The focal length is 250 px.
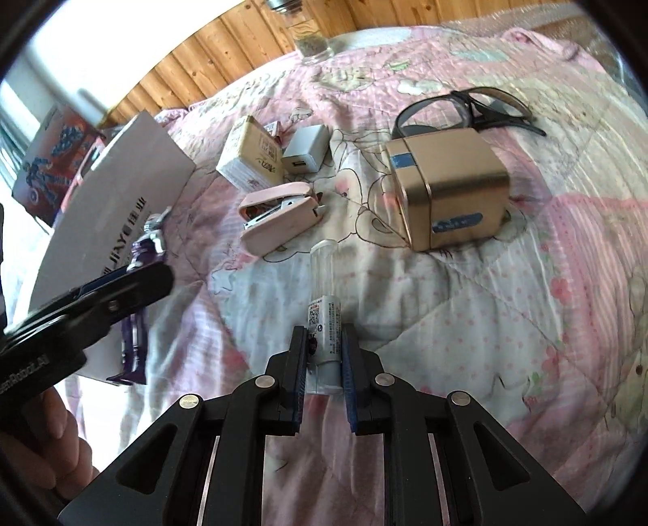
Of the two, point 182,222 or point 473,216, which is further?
point 182,222

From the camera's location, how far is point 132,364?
99mm

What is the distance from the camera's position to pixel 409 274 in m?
0.123

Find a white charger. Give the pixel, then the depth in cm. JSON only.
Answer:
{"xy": [306, 154], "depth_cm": 18.0}

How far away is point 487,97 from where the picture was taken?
0.164 meters

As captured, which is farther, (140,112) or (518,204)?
(140,112)

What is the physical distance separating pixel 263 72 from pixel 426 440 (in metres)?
0.662

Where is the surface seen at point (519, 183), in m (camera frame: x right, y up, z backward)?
(0.130, 0.055, -0.118)

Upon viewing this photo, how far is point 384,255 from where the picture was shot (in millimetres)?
132

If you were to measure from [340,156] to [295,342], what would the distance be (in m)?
0.141

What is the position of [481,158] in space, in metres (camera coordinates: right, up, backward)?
(0.072, 0.050, -0.087)

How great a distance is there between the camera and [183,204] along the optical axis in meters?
0.261

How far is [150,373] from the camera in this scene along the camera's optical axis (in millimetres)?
155

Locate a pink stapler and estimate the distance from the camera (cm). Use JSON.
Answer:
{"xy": [280, 219], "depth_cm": 15.3}

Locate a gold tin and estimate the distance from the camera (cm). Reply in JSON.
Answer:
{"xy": [450, 194], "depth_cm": 9.1}

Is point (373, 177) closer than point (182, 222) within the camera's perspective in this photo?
Yes

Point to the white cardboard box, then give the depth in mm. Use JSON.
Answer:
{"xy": [118, 194], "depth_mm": 193}

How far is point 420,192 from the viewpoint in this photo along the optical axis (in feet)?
0.305

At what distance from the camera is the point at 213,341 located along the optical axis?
0.495ft

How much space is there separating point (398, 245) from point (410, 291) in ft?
0.090

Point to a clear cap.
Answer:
(324,300)

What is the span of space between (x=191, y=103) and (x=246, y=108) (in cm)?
41.1
